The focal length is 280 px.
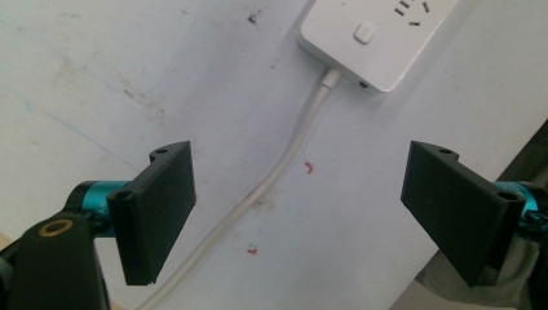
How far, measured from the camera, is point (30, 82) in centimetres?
24.8

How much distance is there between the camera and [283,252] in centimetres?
26.6

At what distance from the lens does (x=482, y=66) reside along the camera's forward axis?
23.5 centimetres

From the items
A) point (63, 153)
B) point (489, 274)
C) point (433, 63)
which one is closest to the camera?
point (489, 274)

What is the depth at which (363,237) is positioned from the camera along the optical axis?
26.1 cm

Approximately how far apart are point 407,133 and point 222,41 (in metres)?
0.179

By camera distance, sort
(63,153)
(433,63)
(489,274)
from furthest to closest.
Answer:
(63,153)
(433,63)
(489,274)

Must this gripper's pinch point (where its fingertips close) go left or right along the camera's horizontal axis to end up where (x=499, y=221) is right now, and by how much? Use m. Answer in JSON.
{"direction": "right", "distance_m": 0.045}

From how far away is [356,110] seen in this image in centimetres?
24.4

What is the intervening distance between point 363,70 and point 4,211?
351mm

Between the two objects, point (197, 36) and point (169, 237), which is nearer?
point (169, 237)

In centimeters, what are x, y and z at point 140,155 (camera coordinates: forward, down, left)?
(25.5, 0.0, 12.2)

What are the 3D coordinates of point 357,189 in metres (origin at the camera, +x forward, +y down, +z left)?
(0.255, 0.031, -0.075)

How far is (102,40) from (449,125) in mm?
311

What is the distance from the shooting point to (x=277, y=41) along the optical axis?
0.779ft

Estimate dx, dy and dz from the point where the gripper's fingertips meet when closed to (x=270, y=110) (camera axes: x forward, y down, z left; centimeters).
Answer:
(13.4, -4.1, 1.3)

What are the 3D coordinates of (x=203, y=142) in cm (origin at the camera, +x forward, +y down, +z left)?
(25.2, -1.1, 6.3)

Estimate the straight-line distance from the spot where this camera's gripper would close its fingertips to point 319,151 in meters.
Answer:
0.142

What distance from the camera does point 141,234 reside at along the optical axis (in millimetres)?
71

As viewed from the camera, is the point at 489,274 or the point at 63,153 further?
the point at 63,153

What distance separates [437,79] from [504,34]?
63mm

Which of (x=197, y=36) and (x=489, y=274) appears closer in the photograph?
(x=489, y=274)

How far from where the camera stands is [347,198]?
0.256 m

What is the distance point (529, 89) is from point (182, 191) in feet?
0.961

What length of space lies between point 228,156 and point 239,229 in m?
0.069

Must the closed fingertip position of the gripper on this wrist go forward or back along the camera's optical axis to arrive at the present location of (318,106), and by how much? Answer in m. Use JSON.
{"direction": "forward", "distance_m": 0.123}

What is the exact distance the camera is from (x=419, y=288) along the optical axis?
0.902 feet
